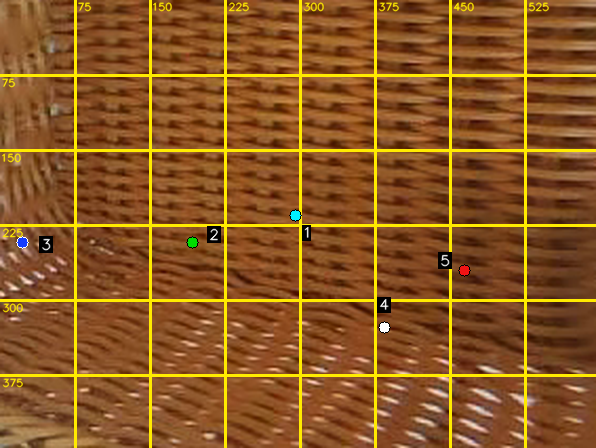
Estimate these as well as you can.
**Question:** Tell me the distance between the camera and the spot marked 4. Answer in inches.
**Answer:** 12.2 in

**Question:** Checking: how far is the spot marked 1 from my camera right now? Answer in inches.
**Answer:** 12.7 in

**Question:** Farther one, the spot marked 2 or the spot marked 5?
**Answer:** The spot marked 2

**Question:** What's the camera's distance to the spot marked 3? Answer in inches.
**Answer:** 14.9 in

